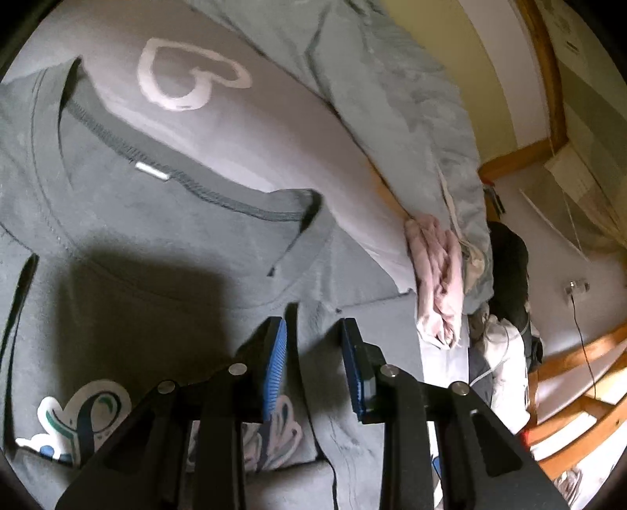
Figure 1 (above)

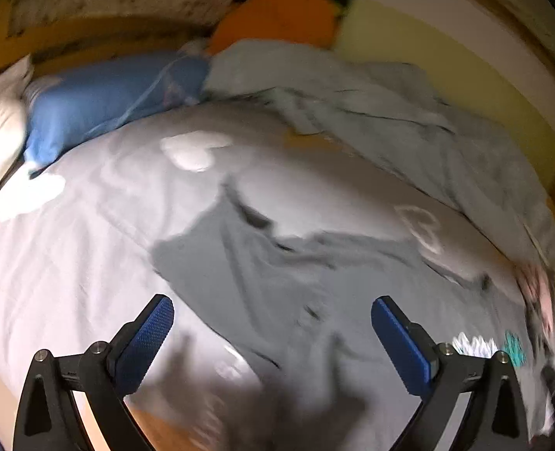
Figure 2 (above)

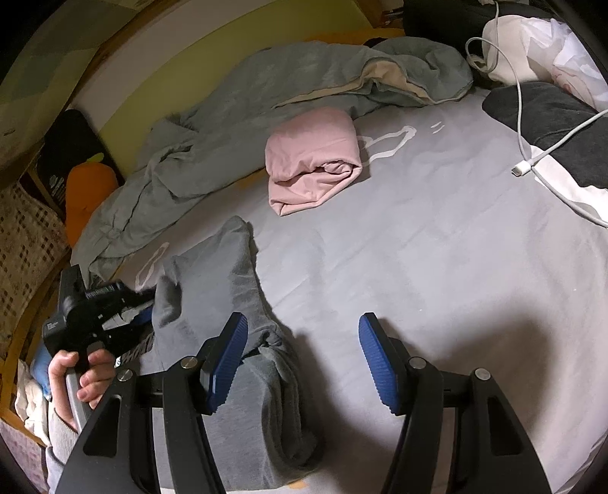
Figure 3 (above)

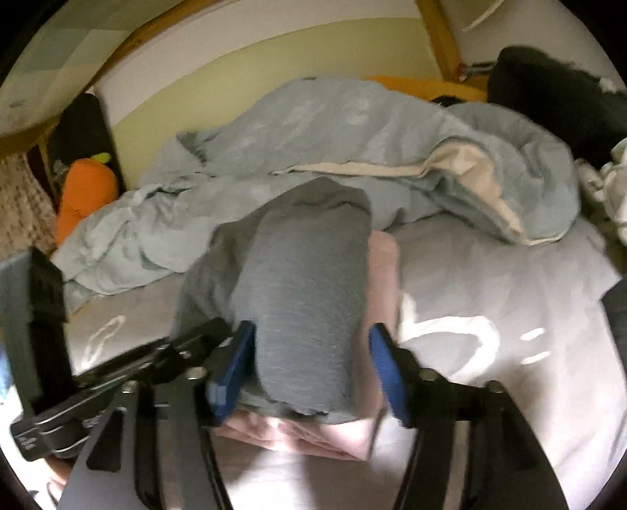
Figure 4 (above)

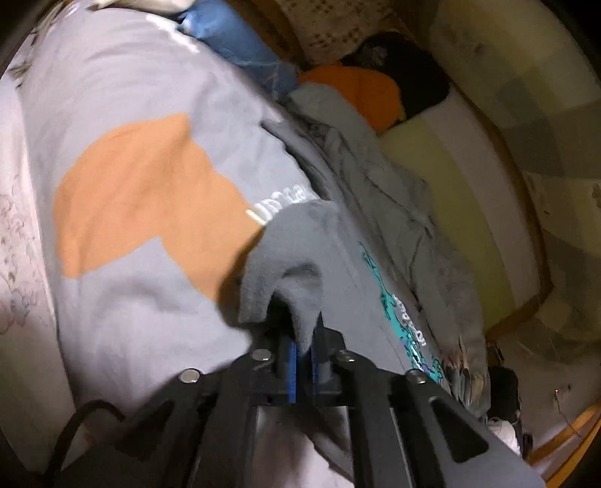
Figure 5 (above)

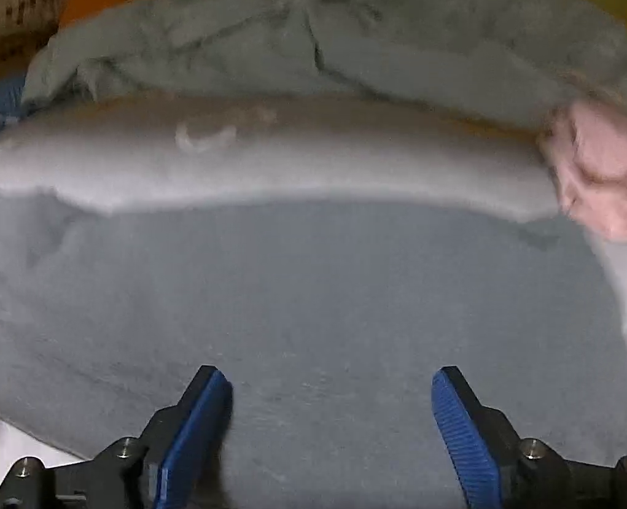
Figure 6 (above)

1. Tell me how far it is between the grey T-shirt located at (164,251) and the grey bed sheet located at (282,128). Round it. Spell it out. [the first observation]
Seventeen centimetres
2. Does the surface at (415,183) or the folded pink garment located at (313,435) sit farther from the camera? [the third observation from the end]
The surface at (415,183)
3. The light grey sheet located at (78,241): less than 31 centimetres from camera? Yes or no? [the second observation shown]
Yes
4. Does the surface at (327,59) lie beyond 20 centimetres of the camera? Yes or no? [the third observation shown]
Yes
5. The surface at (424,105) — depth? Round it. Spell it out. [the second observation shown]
Sixty-five centimetres
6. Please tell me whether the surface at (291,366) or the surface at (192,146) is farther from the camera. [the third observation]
The surface at (192,146)
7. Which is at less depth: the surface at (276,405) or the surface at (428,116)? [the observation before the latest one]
The surface at (276,405)
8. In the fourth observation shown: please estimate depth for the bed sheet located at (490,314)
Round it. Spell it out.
Fifteen centimetres
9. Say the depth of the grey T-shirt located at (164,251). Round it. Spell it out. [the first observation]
Nine centimetres
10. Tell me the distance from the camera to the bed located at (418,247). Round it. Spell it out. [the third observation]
Fifteen centimetres
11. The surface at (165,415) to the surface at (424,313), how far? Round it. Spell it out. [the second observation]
Twenty-seven centimetres
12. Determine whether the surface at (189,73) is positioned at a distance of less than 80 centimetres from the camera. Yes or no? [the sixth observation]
Yes
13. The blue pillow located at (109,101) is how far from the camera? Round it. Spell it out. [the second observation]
Twenty-nine centimetres
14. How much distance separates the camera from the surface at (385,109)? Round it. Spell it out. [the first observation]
Thirty centimetres
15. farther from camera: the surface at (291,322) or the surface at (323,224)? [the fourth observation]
The surface at (323,224)
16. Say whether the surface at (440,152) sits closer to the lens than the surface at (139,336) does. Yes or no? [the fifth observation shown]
No
